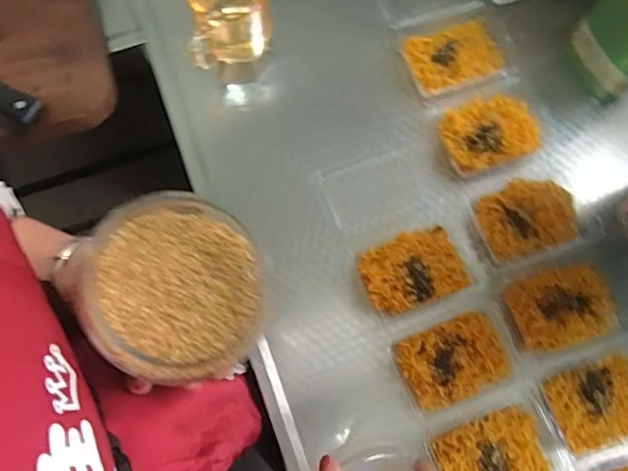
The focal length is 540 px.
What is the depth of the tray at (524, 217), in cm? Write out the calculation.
Opposite edges: (476, 235), (573, 201)
Actual span ≈ 10.2 cm
Apparent span = √((573 - 476)² + (235 - 201)²) = 103 px
Depth = focal length × actual span / apparent span = 540 × 10.2 / 103 = 53.5 cm
